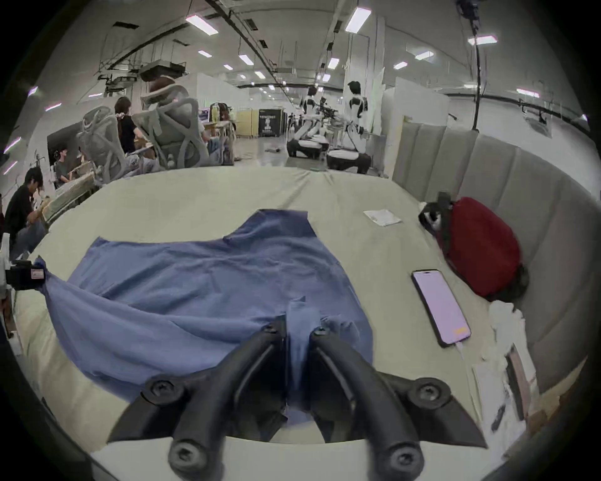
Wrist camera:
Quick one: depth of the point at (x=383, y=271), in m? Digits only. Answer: 0.312
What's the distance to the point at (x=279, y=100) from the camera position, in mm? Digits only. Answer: 5253
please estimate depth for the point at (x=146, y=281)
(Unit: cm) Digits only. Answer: 22.9
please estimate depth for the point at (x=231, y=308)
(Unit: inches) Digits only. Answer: 8.7
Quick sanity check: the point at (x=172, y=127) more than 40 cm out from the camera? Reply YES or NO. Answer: YES.
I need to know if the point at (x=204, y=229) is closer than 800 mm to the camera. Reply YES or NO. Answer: YES.
